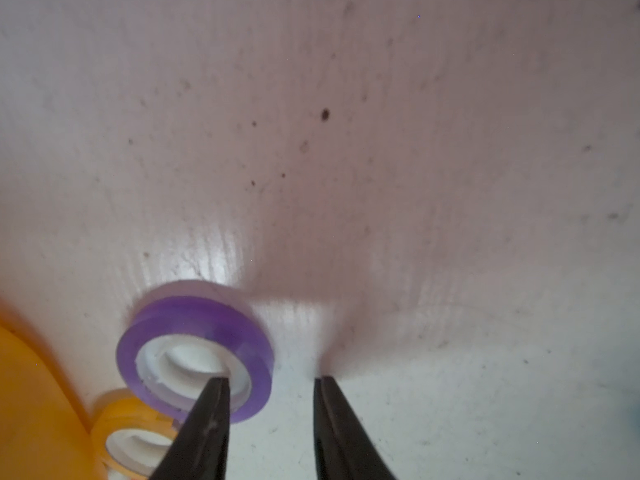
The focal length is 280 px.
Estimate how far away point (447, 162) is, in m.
0.06
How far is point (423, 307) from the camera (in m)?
0.08
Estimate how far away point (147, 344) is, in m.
0.09
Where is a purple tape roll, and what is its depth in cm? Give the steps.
Position in the image: (189, 340)
Endpoints: (116, 355), (273, 362)
Size in the image = √((273 - 116)² + (362 - 355)²) = 157 px
Actual size ≈ 5.4 cm
Depth = focal length × actual size / size in the image = 280 × 5.4 / 157 = 9.6 cm
